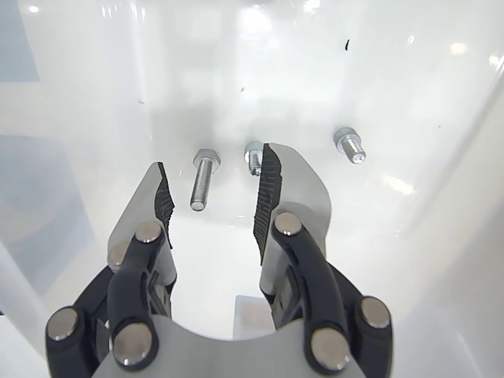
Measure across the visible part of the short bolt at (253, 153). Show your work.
Actual size ≈ 1.9 cm
Opposite edges: (251, 174), (255, 140)
Size in pixels = sqrt((255 - 251)^2 + (174 - 140)^2) = 34 px
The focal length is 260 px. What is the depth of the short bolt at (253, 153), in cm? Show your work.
Depth = focal length * actual size / size in pixels = 260 * 1.9 / 34 = 14.5 cm
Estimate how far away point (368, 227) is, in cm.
17.7
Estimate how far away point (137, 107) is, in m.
0.139
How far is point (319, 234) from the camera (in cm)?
8.9
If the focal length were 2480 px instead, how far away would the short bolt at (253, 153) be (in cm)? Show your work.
Depth = focal length * actual size / size in pixels = 2480 * 1.9 / 34 = 138.6 cm
